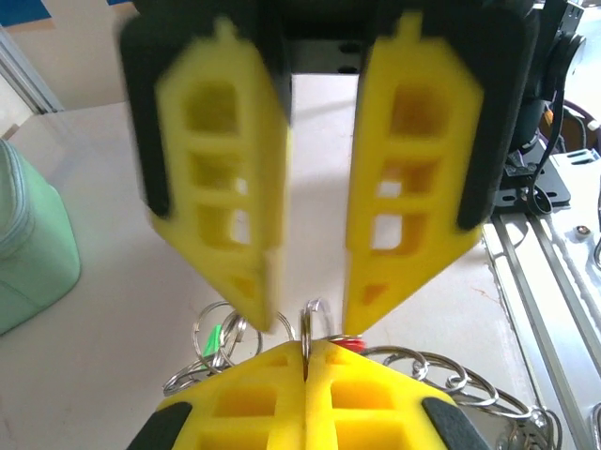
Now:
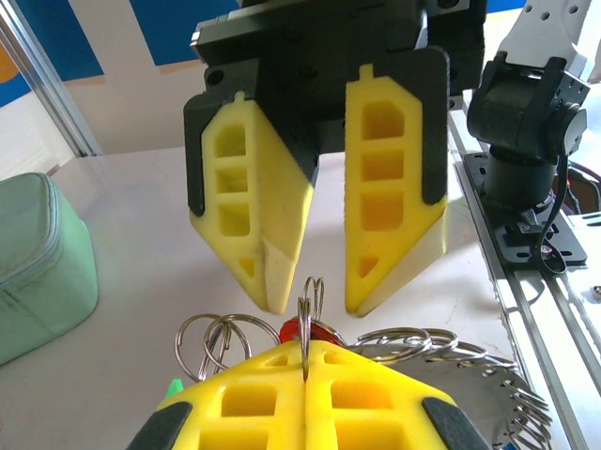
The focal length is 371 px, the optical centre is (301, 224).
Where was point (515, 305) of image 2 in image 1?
[501, 249]
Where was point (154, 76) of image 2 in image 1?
[109, 16]
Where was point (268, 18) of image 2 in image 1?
moved
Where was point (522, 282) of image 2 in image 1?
[508, 226]
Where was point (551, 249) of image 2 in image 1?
[537, 191]
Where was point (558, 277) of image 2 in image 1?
[542, 219]
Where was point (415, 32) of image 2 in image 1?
moved
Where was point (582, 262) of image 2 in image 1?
[566, 203]
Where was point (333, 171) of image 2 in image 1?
[314, 117]
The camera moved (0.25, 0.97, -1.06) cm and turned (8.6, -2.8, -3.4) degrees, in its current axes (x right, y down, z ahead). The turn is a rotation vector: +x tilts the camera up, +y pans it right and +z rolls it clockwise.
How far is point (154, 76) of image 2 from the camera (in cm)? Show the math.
Same point in image 1: (109, 16)
Lens distortion: small
Corrected for the turn = (109, 16) rotated by (-8.6, 2.8, 3.4) degrees = (153, 78)
Disparity in y = 78 - 76 = 2 px, too small to triangulate
Depth ~ 69.6 cm
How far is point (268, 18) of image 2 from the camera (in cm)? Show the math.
Same point in image 1: it moved, so can't triangulate
Depth ~ 11.4 cm
